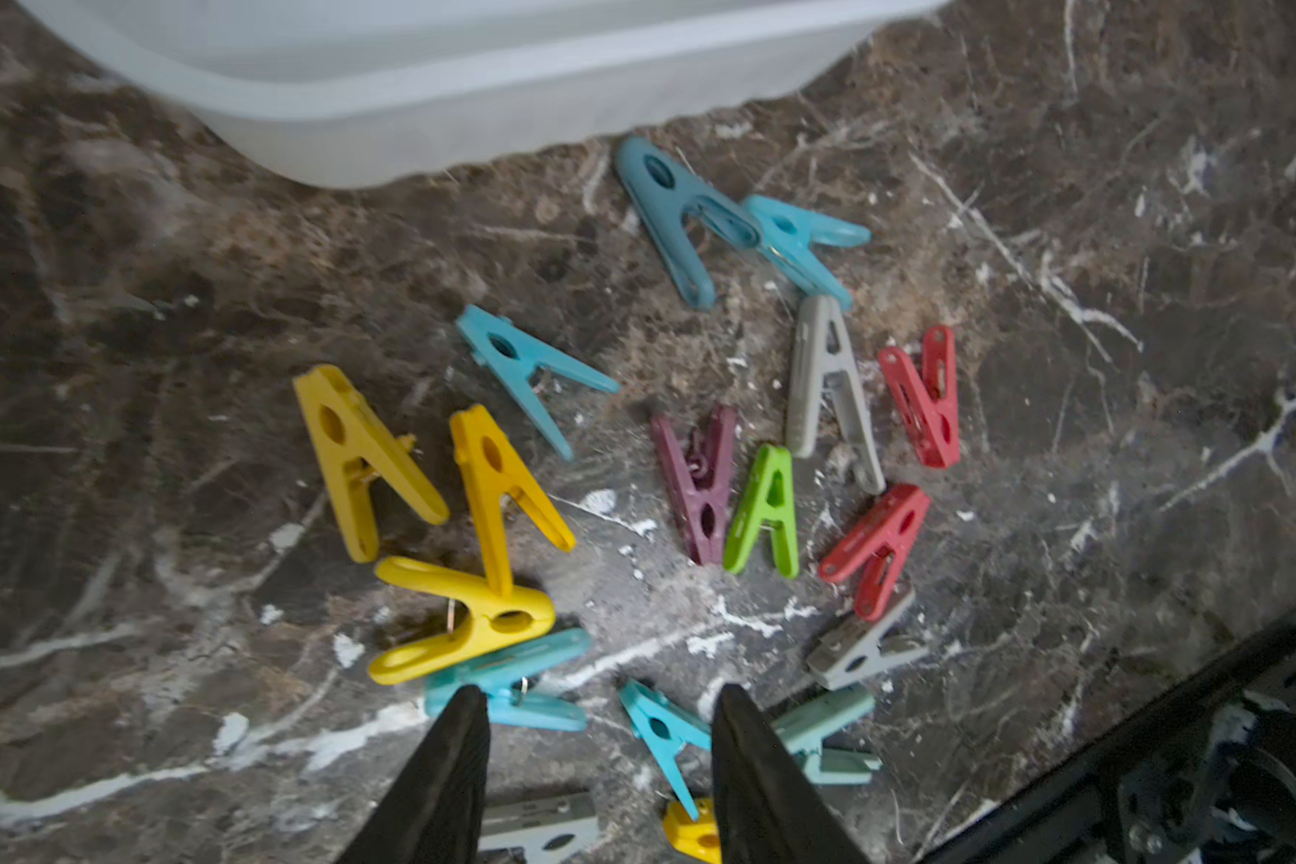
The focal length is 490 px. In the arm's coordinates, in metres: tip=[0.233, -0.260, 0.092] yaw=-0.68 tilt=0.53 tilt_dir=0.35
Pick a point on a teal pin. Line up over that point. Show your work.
Teal pin: at (661, 735)
Where the gripper would land: (536, 595)
Error right in the image ~ 0.046 m
Error up in the image ~ -0.054 m
Image right, in the arm's axes = (cos(yaw), sin(yaw)) = (cos(-0.68), sin(-0.68)) = (0.778, -0.629)
Image up, in the arm's axes = (-sin(yaw), cos(yaw)) = (0.629, 0.778)
Move = error right * image right + error up * image up = 0.046 * (0.778, -0.629) + (-0.054) * (0.629, 0.778) = (0.002, -0.071) m
New position = tip + move = (0.233, -0.260) + (0.002, -0.071) = (0.235, -0.331) m
Distance to move = sqrt(0.002**2 + (-0.071)**2) = 0.071 m
Already lined up (within 0.02 m)? 0.071 >= 0.02, so no
